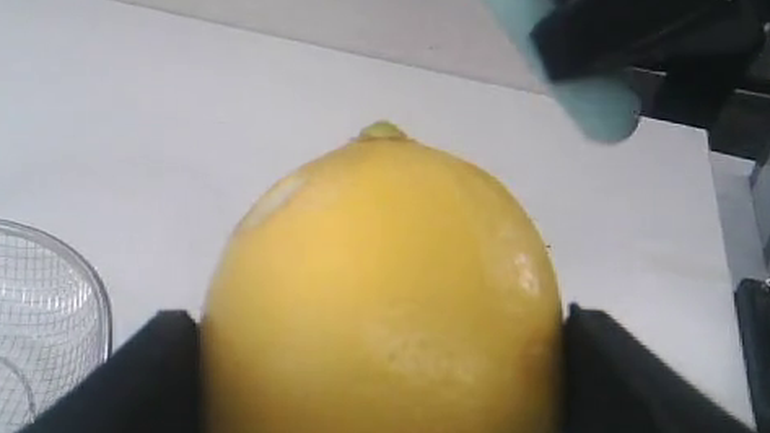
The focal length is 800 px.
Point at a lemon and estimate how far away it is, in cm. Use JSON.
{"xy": [381, 314], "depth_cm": 9.8}
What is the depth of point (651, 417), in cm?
8.6
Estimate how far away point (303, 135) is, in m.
0.662
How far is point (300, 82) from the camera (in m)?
0.737
